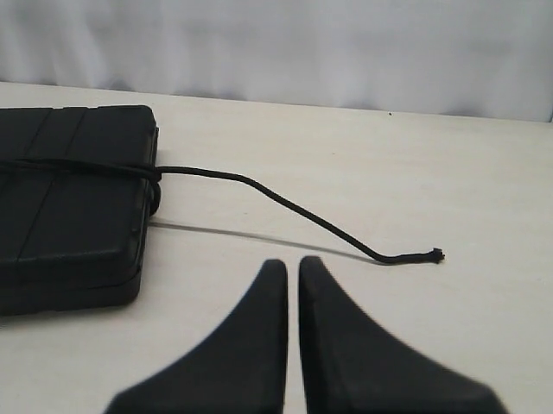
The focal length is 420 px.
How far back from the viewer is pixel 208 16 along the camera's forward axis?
0.65 m

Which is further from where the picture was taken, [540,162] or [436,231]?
[540,162]

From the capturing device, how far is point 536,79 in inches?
26.01

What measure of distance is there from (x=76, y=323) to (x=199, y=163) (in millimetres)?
253

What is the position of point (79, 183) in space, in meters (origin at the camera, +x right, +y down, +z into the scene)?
(-0.169, -0.005, 0.372)

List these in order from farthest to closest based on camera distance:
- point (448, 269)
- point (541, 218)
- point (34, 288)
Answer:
point (541, 218) > point (448, 269) > point (34, 288)

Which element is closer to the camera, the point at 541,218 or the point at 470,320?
the point at 470,320

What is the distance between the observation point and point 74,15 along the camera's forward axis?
2.173ft

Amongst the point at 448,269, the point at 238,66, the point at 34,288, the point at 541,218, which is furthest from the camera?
the point at 238,66

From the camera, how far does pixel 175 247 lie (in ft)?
1.32

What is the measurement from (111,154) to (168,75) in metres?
0.34

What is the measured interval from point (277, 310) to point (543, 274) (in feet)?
1.35

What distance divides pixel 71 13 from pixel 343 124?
45.3 cm

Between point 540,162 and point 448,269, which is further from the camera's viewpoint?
point 540,162

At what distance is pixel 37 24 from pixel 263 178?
1.518 ft

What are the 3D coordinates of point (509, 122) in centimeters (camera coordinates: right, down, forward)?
(39.0, -11.2, 71.7)

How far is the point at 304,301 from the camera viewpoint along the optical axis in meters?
0.10

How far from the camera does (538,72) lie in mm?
654

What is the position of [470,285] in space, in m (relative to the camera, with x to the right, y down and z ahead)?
(0.175, 0.087, 0.386)

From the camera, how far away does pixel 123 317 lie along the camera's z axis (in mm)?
335

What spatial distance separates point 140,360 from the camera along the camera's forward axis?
30.5cm

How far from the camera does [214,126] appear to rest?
2.067ft

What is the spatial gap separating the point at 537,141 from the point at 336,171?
0.35 metres
